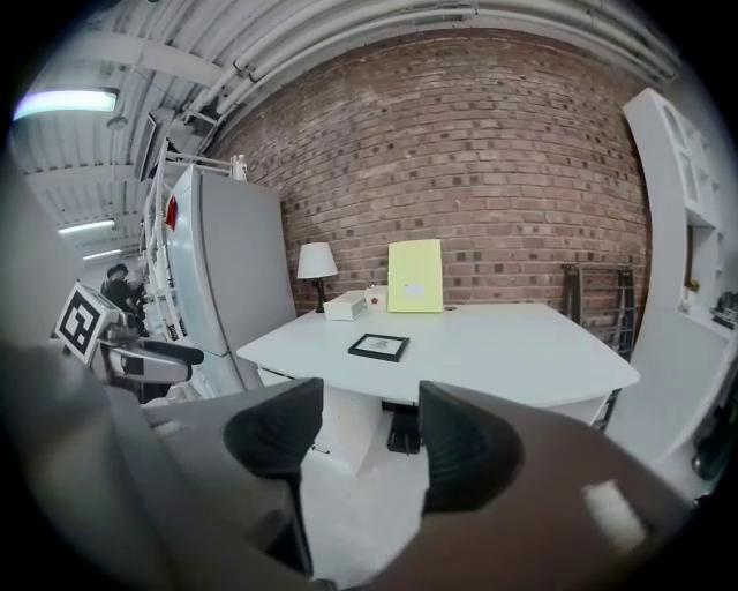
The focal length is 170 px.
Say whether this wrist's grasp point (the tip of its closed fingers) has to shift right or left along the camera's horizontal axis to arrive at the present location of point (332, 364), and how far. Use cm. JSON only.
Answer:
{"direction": "left", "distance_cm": 9.6}

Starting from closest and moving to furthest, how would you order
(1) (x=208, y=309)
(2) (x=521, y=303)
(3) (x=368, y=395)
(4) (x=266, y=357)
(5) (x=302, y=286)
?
(3) (x=368, y=395) → (4) (x=266, y=357) → (1) (x=208, y=309) → (2) (x=521, y=303) → (5) (x=302, y=286)

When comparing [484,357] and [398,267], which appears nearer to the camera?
[484,357]

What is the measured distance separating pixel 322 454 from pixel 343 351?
637mm

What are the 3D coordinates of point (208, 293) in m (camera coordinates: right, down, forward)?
(-0.675, -0.006, 0.570)

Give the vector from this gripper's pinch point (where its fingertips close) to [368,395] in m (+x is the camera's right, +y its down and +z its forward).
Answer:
(0.002, 0.160, 0.234)

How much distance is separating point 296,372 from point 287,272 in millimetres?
770

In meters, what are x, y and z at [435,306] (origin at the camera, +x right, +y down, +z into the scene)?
(0.269, 0.047, 0.700)

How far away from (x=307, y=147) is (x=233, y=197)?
56.2 centimetres

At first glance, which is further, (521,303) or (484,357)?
(521,303)

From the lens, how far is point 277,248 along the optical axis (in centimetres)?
94.2

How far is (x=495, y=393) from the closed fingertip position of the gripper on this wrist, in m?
0.33

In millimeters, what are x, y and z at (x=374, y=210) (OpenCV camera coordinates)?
(18, -426, 830)

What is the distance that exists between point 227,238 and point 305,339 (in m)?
0.59

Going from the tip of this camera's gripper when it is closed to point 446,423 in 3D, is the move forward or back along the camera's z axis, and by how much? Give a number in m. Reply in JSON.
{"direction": "back", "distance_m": 0.040}

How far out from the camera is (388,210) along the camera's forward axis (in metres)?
0.81

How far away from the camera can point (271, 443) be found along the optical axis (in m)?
0.05

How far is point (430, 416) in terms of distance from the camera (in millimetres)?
81

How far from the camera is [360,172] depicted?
0.80 m

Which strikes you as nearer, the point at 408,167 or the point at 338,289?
the point at 408,167

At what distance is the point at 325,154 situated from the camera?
2.719 feet

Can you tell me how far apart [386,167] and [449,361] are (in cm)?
87.7

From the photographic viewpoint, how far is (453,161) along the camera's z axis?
0.64 metres

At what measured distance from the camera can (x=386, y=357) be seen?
435 mm

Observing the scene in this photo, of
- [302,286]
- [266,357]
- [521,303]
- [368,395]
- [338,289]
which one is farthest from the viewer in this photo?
[302,286]

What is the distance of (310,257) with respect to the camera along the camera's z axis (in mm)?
809

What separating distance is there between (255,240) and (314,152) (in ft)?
2.06
